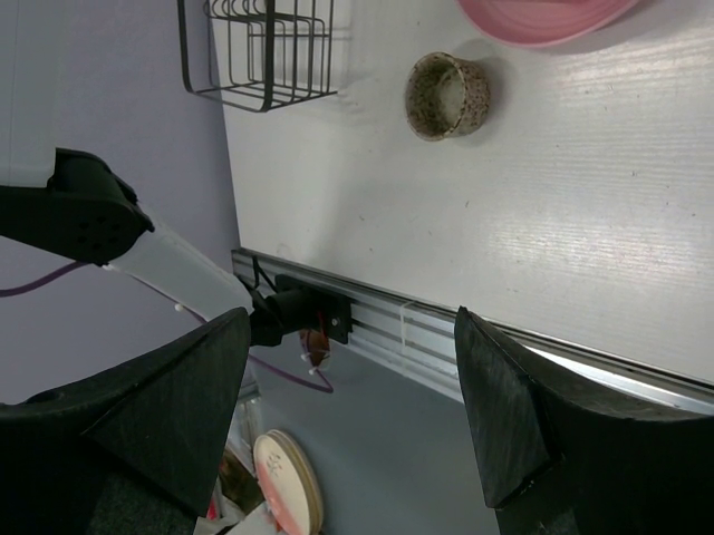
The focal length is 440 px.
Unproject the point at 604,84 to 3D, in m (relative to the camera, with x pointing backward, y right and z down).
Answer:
(-0.303, 0.167, -0.127)

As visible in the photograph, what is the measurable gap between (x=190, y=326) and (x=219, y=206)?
0.244 m

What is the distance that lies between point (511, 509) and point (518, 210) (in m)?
0.318

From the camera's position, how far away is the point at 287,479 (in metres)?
0.823

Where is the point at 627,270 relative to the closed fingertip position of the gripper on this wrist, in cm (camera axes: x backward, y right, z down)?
(-16.7, 19.6, -1.5)

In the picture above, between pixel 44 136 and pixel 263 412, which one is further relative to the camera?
pixel 263 412

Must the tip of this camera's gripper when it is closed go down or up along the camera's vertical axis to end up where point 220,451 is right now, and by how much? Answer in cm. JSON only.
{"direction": "down", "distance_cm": 3.3}

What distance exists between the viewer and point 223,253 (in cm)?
88.2

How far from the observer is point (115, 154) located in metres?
0.739

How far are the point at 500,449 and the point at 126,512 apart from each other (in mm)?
75

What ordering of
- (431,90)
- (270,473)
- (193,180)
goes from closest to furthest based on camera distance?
1. (431,90)
2. (193,180)
3. (270,473)

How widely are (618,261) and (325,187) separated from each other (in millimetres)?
381

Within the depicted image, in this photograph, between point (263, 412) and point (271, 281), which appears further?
point (263, 412)

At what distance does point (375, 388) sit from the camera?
1.948 ft

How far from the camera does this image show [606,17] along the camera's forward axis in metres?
0.277

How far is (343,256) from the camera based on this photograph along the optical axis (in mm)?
596

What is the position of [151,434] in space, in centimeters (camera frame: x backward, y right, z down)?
(-8.3, -4.1, 3.2)

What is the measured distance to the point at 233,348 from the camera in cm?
13.2

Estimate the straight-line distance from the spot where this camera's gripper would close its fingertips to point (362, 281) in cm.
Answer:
42.5

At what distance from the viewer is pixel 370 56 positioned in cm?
47.6

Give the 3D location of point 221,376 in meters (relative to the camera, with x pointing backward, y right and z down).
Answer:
(-0.120, -0.039, 0.030)

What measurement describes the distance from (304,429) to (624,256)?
2.118 ft

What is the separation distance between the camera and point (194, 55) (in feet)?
2.583

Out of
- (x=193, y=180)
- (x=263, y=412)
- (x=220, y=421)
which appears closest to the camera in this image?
(x=220, y=421)

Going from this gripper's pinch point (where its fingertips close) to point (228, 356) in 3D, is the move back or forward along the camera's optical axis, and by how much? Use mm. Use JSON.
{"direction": "back", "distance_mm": 22}

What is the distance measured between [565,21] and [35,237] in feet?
1.395

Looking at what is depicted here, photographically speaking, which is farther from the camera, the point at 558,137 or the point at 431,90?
the point at 431,90
